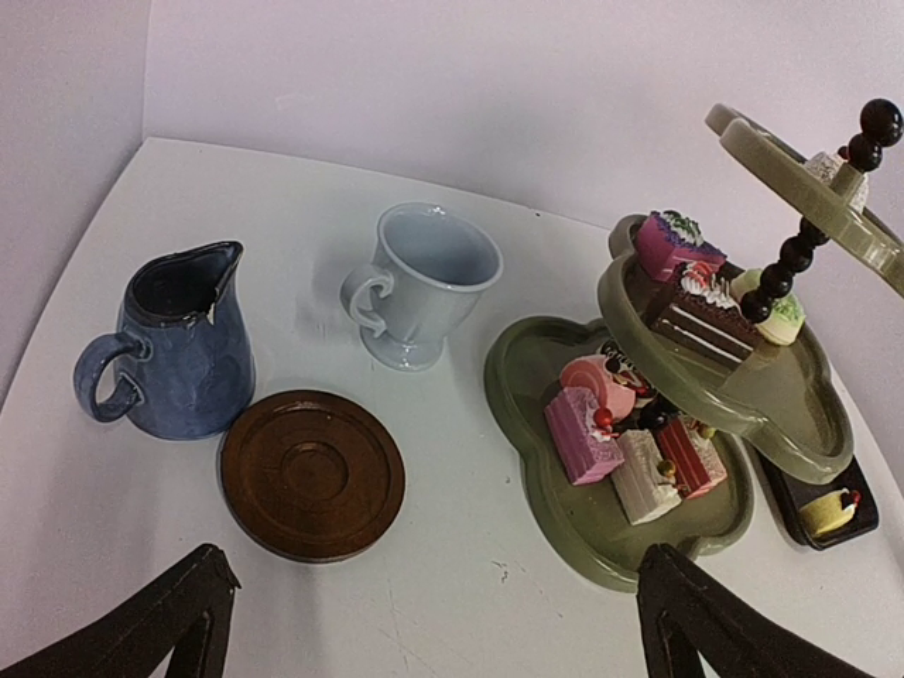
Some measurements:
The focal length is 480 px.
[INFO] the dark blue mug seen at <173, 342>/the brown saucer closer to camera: the dark blue mug
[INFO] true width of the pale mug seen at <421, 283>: 7 centimetres
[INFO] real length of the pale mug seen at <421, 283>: 12 centimetres
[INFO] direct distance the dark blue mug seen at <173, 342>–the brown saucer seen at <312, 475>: 11 centimetres
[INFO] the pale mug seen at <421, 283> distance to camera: 28 centimetres
